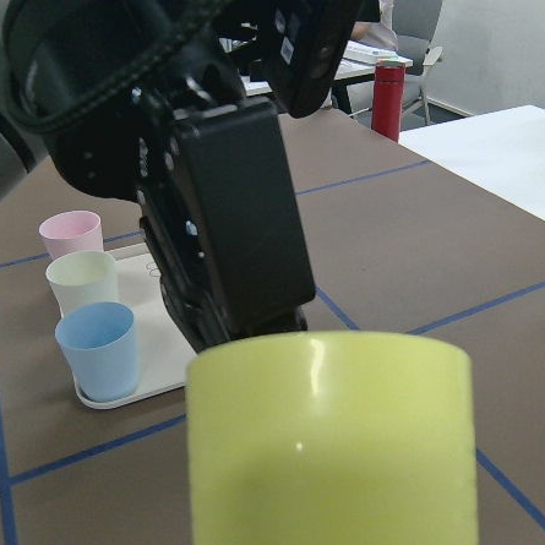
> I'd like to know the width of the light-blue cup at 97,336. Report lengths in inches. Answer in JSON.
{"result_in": 2.7}
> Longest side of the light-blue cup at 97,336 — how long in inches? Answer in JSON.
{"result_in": 4.1}
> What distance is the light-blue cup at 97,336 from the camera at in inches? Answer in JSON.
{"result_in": 23.7}
